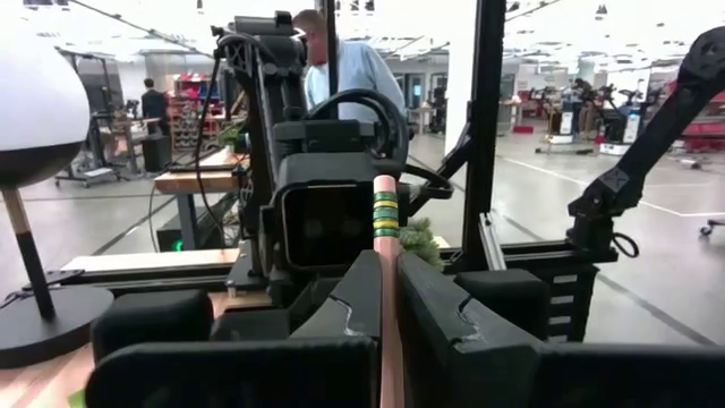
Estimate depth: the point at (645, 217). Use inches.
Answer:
About 136.2 in
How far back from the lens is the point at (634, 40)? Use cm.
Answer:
About 468.7 cm
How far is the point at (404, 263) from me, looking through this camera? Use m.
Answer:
About 0.094 m
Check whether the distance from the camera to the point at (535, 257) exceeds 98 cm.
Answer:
No
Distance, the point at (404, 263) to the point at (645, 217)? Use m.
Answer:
About 4.291 m
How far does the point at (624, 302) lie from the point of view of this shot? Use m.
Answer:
About 2.091 m
